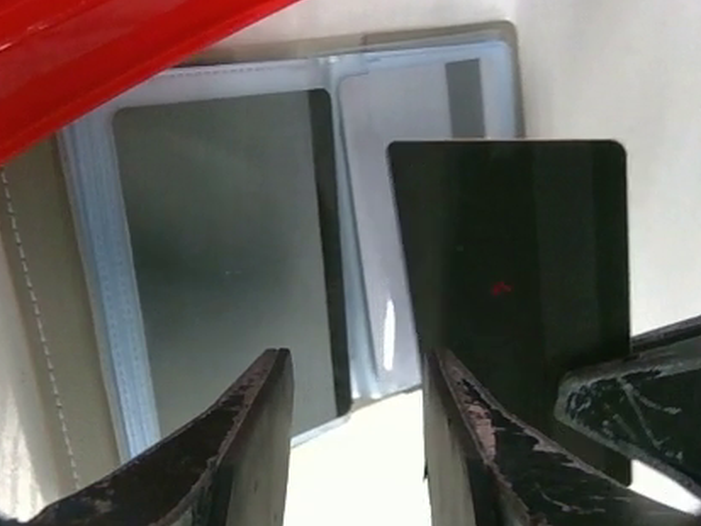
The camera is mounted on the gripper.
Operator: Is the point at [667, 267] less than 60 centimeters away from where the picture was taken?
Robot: Yes
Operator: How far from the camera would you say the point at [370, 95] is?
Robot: ~19.2 centimeters
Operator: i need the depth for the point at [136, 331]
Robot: ~15.8 centimeters
